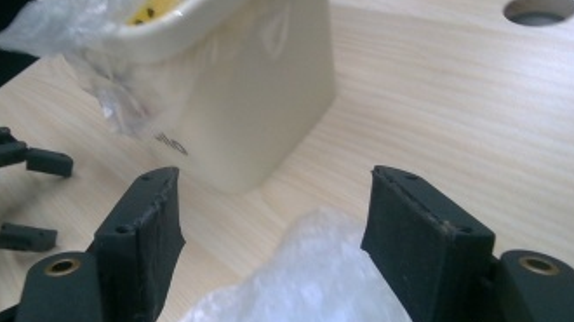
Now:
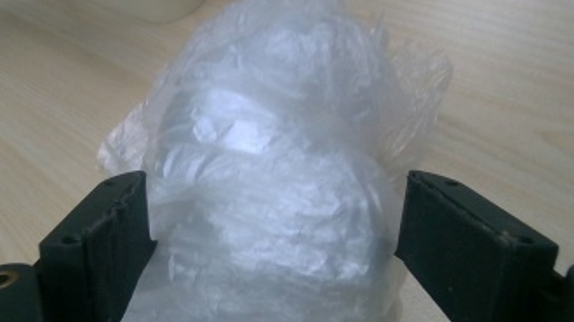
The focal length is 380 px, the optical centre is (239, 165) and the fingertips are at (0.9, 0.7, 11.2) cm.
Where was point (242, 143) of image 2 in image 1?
out of view
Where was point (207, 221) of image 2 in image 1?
out of view
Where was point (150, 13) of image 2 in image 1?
[222, 187]
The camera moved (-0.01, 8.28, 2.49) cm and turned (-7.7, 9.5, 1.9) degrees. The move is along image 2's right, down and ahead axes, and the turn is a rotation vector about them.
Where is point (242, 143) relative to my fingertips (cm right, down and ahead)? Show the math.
In image 1: out of view, so can't triangulate
Depth by eye: about 10.4 cm
Right of the camera = (x - centre x) * depth / focal length = (242 - 239) * 10.4 / 380 = 0.1 cm
Down from the camera = (y - centre y) * depth / focal length = (143 - 165) * 10.4 / 380 = -0.6 cm
Offset = (right, down, depth) - fingertips = (0.1, -0.6, 10.4) - (0.9, 0.7, 11.2) = (-0.8, -1.3, -0.8) cm
Would the fingertips close on that exact spot? maybe
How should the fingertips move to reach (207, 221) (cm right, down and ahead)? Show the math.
In image 1: out of view, so can't triangulate
Depth by eye: about 9.5 cm
Right of the camera = (x - centre x) * depth / focal length = (207 - 239) * 9.5 / 380 = -0.8 cm
Down from the camera = (y - centre y) * depth / focal length = (221 - 165) * 9.5 / 380 = 1.4 cm
Offset = (right, down, depth) - fingertips = (-0.8, 1.4, 9.5) - (0.9, 0.7, 11.2) = (-1.7, 0.7, -1.7) cm
Would the fingertips close on that exact spot? yes
